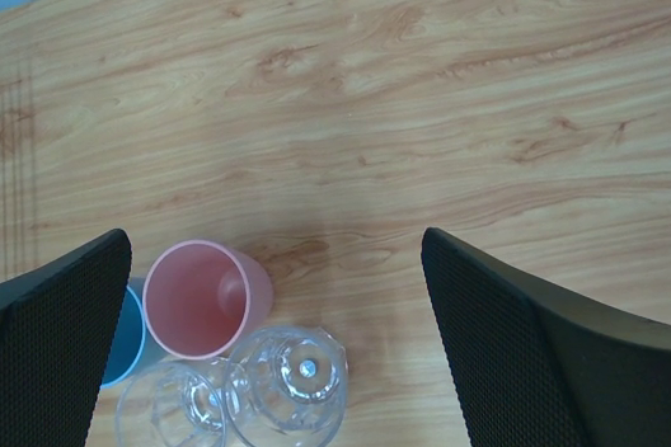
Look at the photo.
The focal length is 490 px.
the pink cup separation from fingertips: 27.7 centimeters
